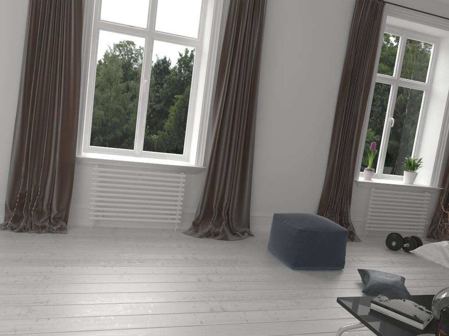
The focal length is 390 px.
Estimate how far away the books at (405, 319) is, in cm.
201.2
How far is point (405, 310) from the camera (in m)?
2.010
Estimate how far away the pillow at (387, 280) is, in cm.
308.0
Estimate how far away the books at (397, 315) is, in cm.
201.4
